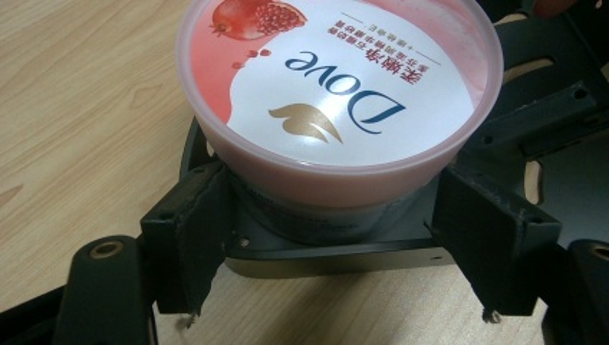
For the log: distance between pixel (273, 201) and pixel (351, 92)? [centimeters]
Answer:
Around 4 centimeters.
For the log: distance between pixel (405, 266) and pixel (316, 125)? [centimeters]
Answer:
Around 9 centimeters.
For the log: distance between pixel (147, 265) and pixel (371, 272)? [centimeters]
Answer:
Around 9 centimeters.
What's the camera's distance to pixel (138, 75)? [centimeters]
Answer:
Roughly 18 centimeters.
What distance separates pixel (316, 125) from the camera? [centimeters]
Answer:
I'd estimate 7 centimeters.
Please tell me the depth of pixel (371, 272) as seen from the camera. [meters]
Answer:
Around 0.13 meters.
